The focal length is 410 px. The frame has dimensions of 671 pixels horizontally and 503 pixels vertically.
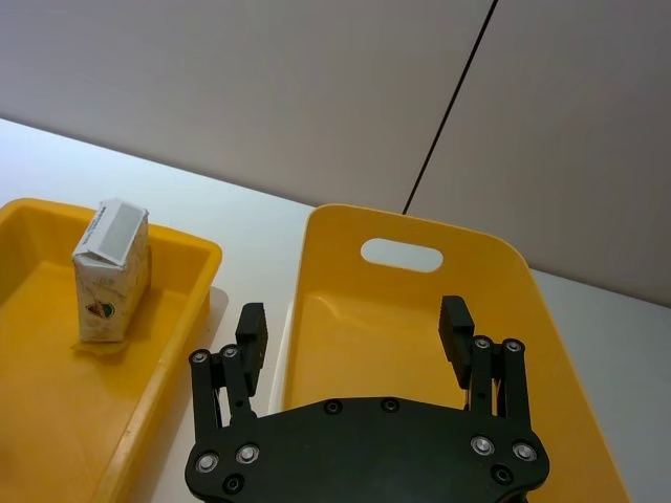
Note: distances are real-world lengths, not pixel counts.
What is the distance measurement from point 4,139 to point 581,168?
0.664m

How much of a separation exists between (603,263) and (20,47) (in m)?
0.768

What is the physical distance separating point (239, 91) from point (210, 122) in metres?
0.057

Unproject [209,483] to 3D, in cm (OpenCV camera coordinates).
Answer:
(-3.1, 5.7, 10.0)

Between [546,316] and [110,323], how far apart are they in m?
0.342

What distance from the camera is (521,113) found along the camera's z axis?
438 millimetres

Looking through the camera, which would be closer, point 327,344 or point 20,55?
point 327,344

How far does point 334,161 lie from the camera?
1.678 ft

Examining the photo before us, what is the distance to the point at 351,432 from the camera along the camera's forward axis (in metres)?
0.110

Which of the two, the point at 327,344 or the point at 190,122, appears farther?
the point at 190,122

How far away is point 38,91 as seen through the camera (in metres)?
0.486

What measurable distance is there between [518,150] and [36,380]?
1.668ft

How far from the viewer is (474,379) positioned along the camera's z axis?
14.1cm

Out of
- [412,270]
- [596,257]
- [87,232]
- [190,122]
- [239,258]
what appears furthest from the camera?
[596,257]

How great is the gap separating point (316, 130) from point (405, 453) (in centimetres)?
43.0

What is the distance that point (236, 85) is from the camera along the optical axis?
0.458 m

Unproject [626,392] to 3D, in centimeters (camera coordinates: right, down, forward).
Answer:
(32.7, 16.1, 46.2)

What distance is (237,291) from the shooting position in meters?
0.415

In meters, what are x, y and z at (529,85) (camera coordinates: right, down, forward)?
(0.196, -0.168, 0.416)

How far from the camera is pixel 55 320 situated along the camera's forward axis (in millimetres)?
343

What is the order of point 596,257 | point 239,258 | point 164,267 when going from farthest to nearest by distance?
1. point 596,257
2. point 239,258
3. point 164,267

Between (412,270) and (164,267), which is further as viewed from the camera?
(412,270)

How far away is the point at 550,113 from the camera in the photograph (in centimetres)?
43.1
